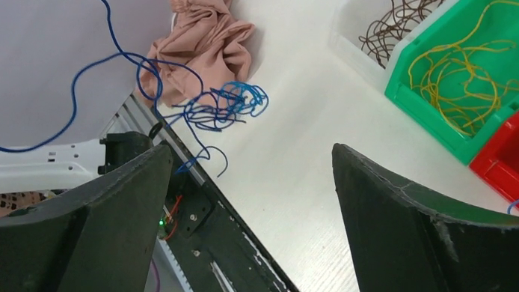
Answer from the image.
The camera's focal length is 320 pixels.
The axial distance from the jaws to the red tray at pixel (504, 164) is 6.5 centimetres.
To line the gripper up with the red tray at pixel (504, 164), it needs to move 22.8 centimetres to the right.
